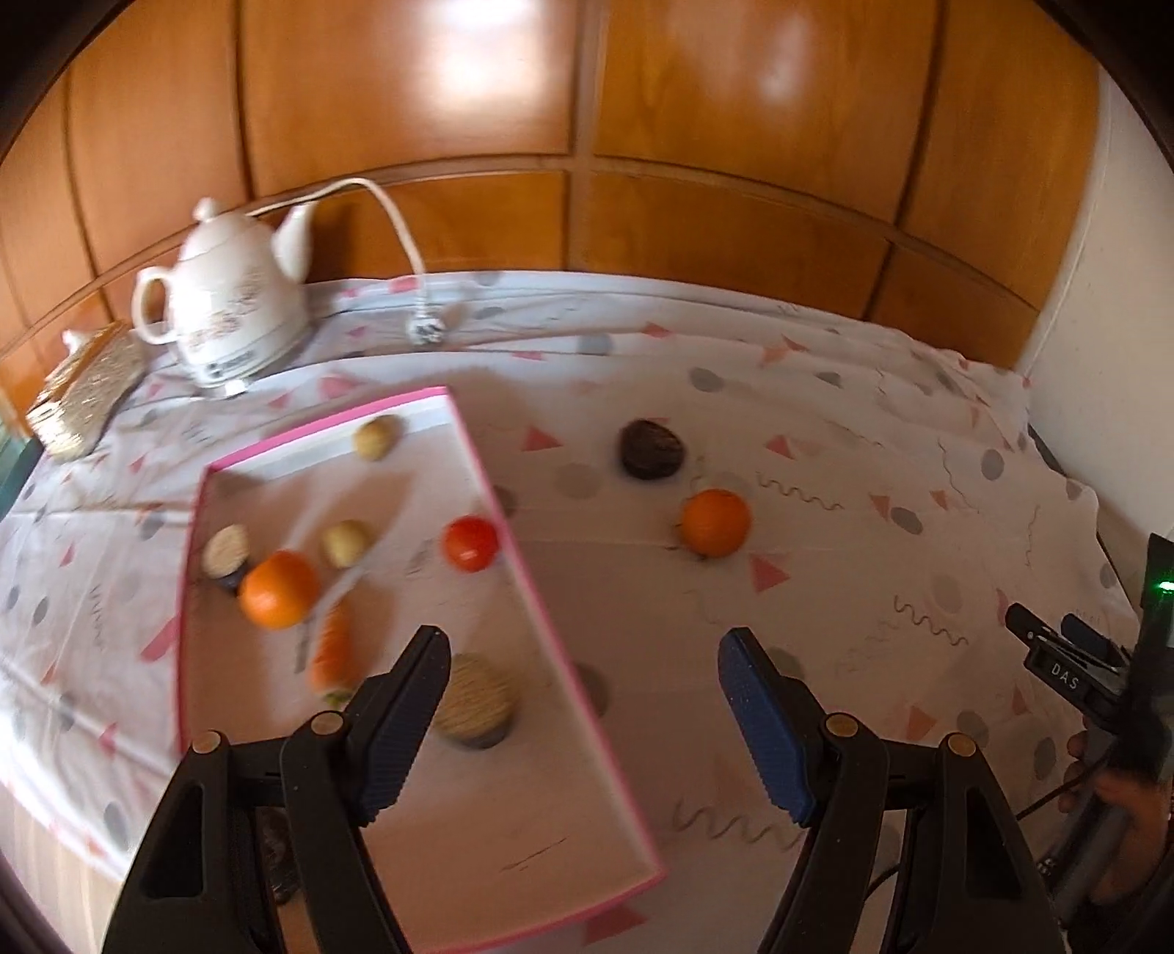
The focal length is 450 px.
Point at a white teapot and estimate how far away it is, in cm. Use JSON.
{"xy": [232, 309], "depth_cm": 28.3}
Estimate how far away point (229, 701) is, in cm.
16.2
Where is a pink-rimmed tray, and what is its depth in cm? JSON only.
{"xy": [471, 618], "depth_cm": 21.0}
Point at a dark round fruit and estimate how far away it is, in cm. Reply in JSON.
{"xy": [651, 448], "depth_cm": 27.6}
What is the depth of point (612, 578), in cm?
23.6
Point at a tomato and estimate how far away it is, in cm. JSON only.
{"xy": [470, 541], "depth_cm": 21.2}
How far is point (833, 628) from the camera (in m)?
0.223
